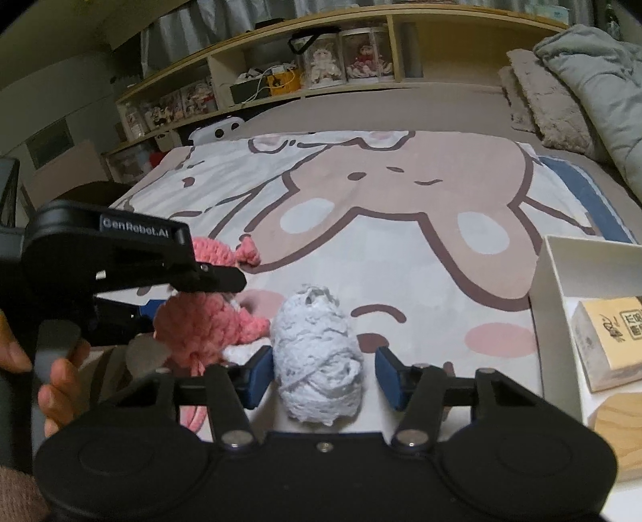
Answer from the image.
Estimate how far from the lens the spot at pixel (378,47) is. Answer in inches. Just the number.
30.2
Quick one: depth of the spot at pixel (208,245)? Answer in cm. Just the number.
21.1
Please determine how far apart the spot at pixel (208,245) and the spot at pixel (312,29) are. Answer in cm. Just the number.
101.7
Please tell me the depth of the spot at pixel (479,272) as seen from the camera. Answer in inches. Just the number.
8.0
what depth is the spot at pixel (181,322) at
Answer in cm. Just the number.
15.9
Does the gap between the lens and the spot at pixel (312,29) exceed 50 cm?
Yes
